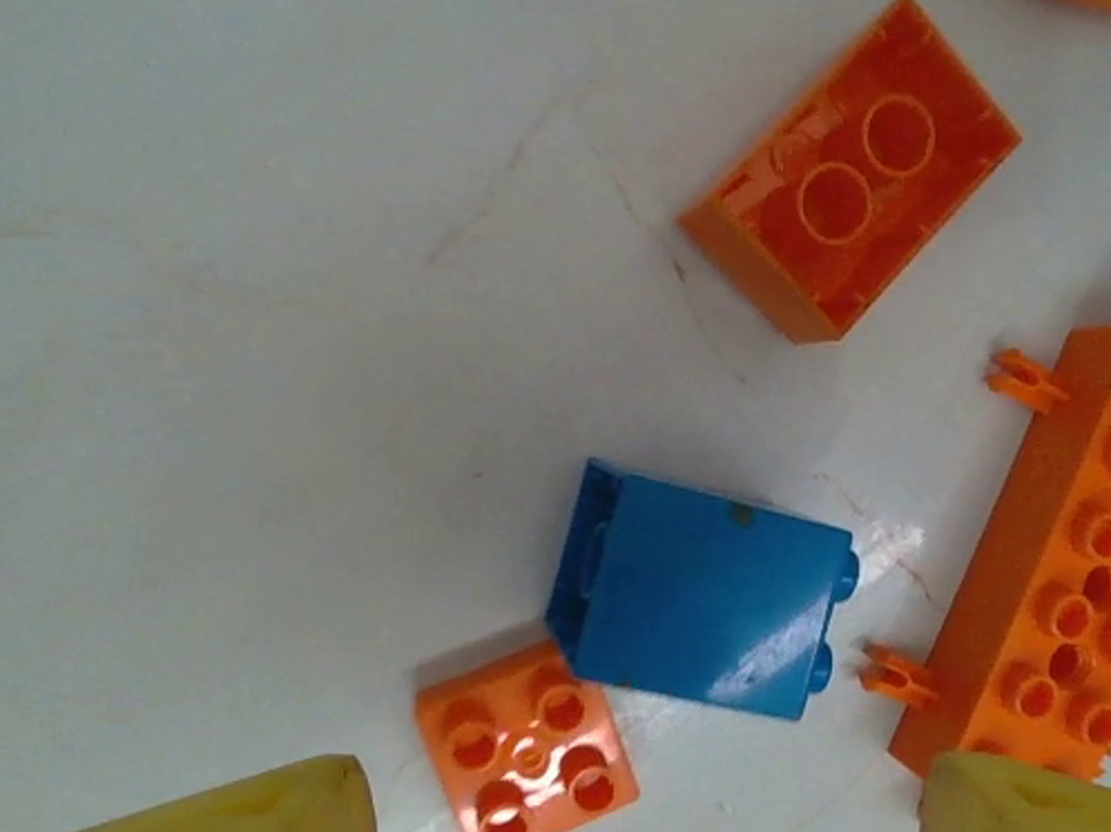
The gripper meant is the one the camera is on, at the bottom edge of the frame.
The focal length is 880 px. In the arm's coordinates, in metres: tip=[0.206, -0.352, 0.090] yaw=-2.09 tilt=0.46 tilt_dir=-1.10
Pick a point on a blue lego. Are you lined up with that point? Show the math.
Blue lego: pixel (692, 596)
Spot straight below the gripper: (564, 668)
Error right in the picture ≈ 0.018 m
Error up in the picture ≈ 0.014 m
Picture right, in the arm's axes = (cos(yaw), sin(yaw)) = (cos(-2.09), sin(-2.09)) = (-0.496, -0.868)
Picture up, in the arm's axes = (-sin(yaw), cos(yaw)) = (0.868, -0.496)
Move = error right * picture right + error up * picture up = 0.018 * (-0.496, -0.868) + 0.014 * (0.868, -0.496) = (0.003, -0.023) m
New position = tip + move = (0.206, -0.352) + (0.003, -0.023) = (0.209, -0.375) m
Distance to move = sqrt(0.003^2 + (-0.023)^2) = 0.023 m
Lined up (within 0.02 m)? 0.023 >= 0.02, so no
